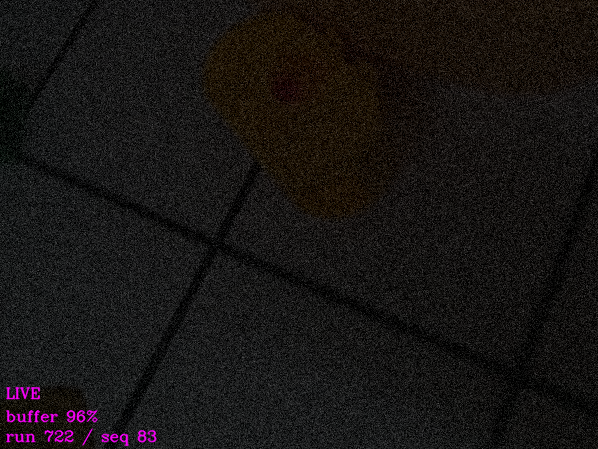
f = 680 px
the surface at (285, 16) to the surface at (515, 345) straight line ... 117 millimeters
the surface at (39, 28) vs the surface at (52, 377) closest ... The surface at (52, 377)
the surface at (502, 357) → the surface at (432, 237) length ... 39 millimeters
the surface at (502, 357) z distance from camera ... 186 millimeters
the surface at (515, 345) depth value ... 186 millimeters
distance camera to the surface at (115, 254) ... 229 millimeters
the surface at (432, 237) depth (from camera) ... 201 millimeters
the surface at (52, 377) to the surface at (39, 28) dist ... 140 millimeters
